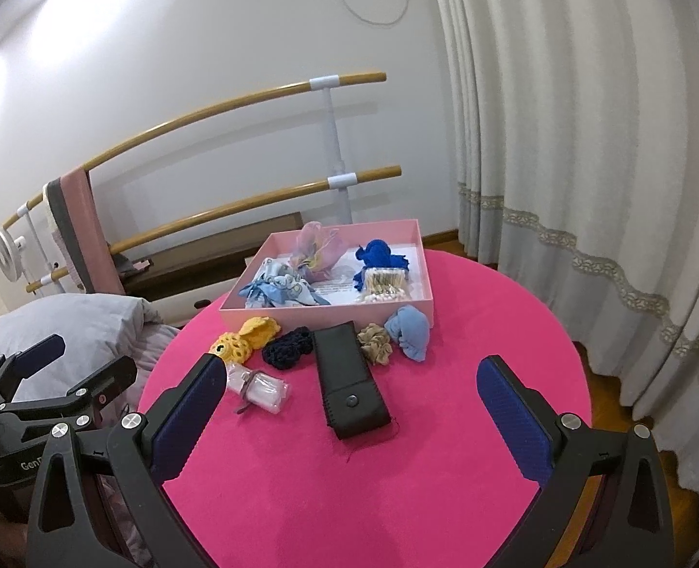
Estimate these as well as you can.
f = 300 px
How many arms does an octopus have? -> An octopus has eight arms.
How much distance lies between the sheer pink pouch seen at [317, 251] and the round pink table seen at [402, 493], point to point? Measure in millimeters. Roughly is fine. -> Around 382 mm
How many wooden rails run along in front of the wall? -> Two
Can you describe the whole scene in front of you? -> I see a round, bright pink table holding an open box and an assortment of small items, including scrunchies and a black case. Behind it are a white wall with wooden rails and a pale curtain, and there is grey bedding to the left. My two gripper jaws are visible in the foreground.
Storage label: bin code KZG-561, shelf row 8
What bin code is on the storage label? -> KZG-561
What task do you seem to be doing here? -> Tidying small accessories into a box
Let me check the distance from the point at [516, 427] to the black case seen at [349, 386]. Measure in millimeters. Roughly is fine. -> Around 224 mm
